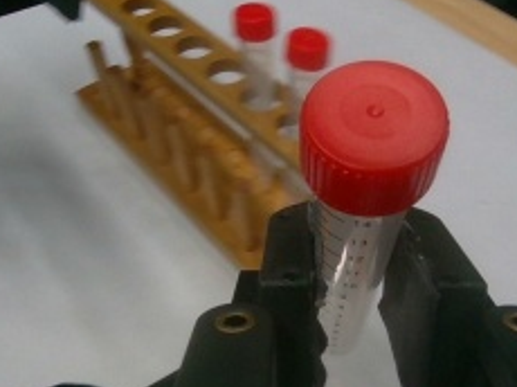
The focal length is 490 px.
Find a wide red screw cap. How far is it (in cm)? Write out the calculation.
Position in the image: (255, 21)
Edges: (234, 22), (273, 22)
Size in pixels = 273 - 234 = 39 px
Physical size: about 1.8 cm
Depth = focal length * physical size / size in pixels = 490 * 1.8 / 39 = 22.6 cm
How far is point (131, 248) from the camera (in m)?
0.305
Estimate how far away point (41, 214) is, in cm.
31.6
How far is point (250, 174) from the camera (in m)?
0.322
